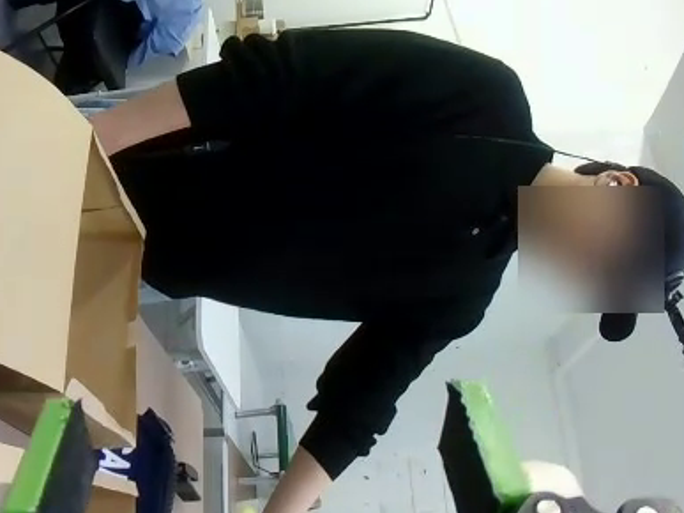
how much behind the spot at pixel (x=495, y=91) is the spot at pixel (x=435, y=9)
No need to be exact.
About 2.2 m further away.
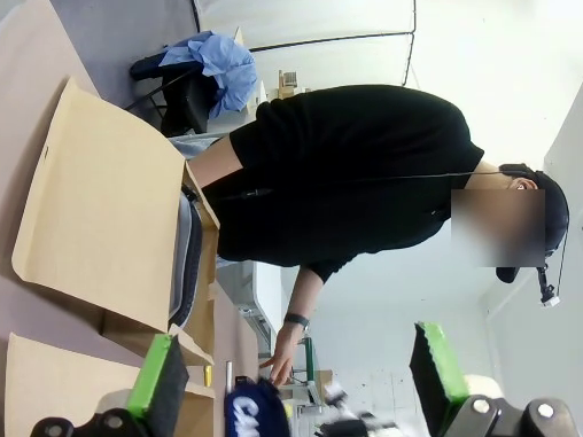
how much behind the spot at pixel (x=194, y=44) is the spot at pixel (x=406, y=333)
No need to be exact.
About 1.7 m further away.
